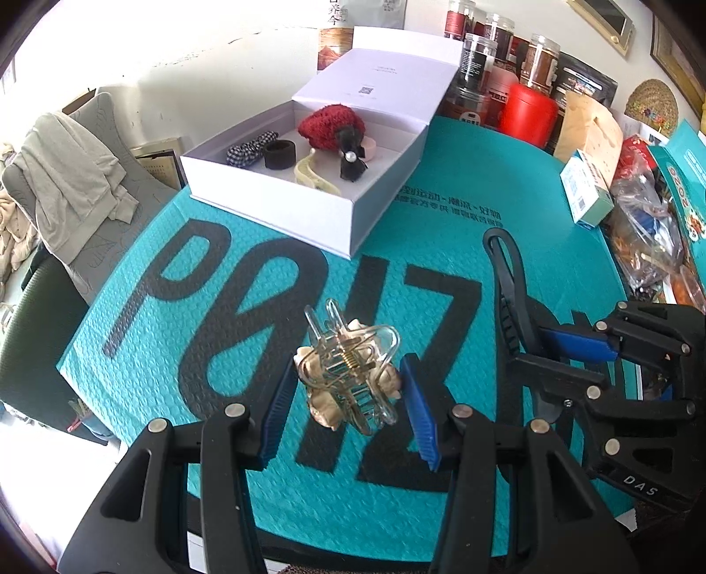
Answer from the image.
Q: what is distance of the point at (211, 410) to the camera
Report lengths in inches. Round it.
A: Around 7 inches
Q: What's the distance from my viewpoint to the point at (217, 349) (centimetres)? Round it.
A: Around 20 centimetres
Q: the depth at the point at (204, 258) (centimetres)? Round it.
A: Around 25 centimetres
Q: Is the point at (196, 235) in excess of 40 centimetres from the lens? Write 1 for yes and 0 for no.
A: 0
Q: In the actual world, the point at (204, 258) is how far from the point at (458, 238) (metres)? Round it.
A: Around 0.27 metres
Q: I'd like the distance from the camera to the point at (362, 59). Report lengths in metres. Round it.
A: Around 0.40 metres
